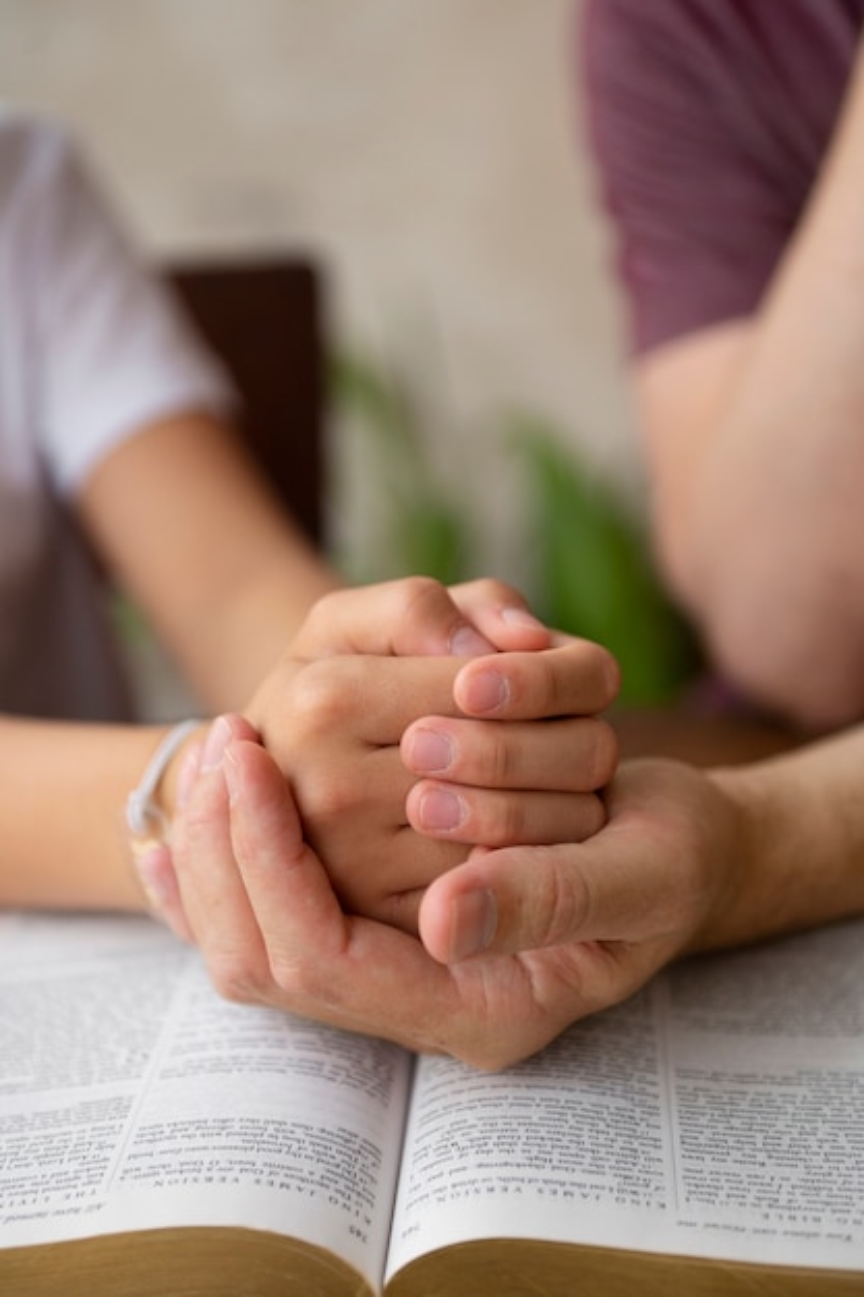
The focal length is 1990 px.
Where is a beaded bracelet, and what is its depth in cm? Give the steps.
Pixel: (148, 786)
Opposite edges: (135, 838), (181, 722)
Size in the image = √((181 - 135)² + (838 - 722)²) = 125 px
Physical size ≈ 3.8 cm
Depth = focal length × physical size / size in the image = 1990 × 3.8 / 125 = 60.5 cm
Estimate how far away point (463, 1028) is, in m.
0.53
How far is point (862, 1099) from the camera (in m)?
0.52
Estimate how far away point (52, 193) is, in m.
0.84
